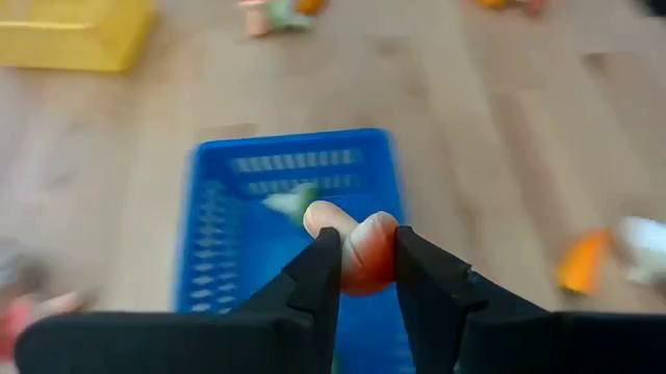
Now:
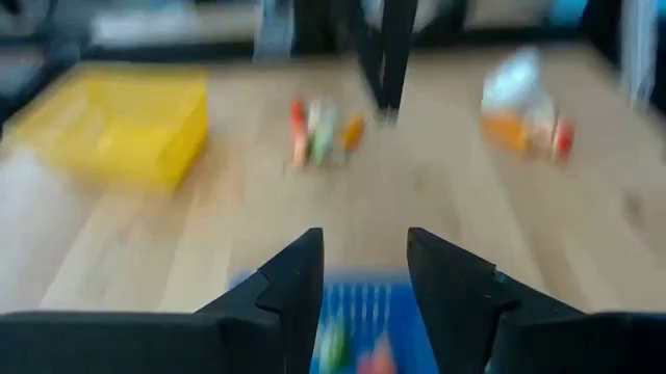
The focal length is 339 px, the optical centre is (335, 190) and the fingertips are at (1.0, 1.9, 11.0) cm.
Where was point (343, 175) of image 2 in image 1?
[306, 42]
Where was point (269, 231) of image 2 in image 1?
[230, 105]
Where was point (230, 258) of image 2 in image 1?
[194, 139]
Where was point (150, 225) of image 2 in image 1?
[106, 107]
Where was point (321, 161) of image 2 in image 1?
[280, 28]
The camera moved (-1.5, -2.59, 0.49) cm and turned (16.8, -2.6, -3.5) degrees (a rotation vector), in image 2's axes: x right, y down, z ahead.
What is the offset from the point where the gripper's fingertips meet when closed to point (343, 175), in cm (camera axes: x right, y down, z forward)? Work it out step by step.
In image 1: (306, 42)
Lens distortion: small
Corrected for the turn = (306, 42) rotated by (-16.8, 2.6, 3.5) degrees = (329, 149)
Shift in y = 149 − 175 = -26 px
Pixels from centre = 149 − 190 = -41 px
Depth = (focal length × move down − pixels from centre × move ahead) ÷ shift = (339 × (-2.59) − (-41) × 0.49) ÷ (-26) = (-878.01 − (-20.09)) ÷ (-26) = -857.92 ÷ (-26) = 33.0 cm
Right of the camera = (x − centre x) × depth ÷ focal length = (343 − 335) × 33.0 ÷ 339 = 0.8 cm
Down from the camera = (y − centre y) × depth ÷ focal length = (175 − 190) × 33.0 ÷ 339 = -1.5 cm
From the fingertips = (right, down, depth) − fingertips = (0.8, -1.5, 33.0) − (1.0, 1.9, 11.0) = (-0.2, -3.4, 22.0) cm
Is that point where the fingertips would close? no
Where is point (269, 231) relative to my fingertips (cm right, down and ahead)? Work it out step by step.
In image 1: (230, 105)
Lens distortion: small
Corrected for the turn = (230, 105) rotated by (-16.8, 2.6, 3.5) degrees = (252, 201)
Shift in y = 201 − 231 = -30 px
Pixels from centre = 201 − 190 = 11 px
Depth = (focal length × move down − pixels from centre × move ahead) ÷ shift = (339 × (-2.59) − 11 × 0.49) ÷ (-30) = (-878.01 − 5.39) ÷ (-30) = -883.4 ÷ (-30) = 29.4 cm
Right of the camera = (x − centre x) × depth ÷ focal length = (269 − 335) × 29.4 ÷ 339 = -5.7 cm
Down from the camera = (y − centre y) × depth ÷ focal length = (231 − 190) × 29.4 ÷ 339 = 3.6 cm
From the fingertips = (right, down, depth) − fingertips = (-5.7, 3.6, 29.4) − (1.0, 1.9, 11.0) = (-6.7, 1.7, 18.4) cm
Is that point where the fingertips would close? no
